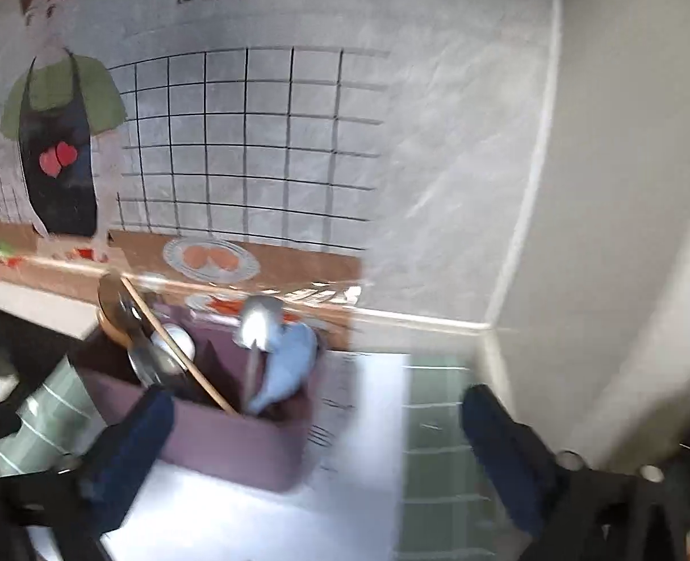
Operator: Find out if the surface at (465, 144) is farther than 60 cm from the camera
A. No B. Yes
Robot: A. No
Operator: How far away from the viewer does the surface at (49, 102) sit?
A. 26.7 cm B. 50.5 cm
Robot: A. 26.7 cm
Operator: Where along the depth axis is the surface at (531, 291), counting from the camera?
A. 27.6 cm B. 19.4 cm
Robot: A. 27.6 cm
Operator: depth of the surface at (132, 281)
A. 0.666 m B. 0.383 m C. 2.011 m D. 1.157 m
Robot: B. 0.383 m
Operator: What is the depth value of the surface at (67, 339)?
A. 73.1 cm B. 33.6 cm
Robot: B. 33.6 cm
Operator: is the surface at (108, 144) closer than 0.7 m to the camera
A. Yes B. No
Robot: A. Yes
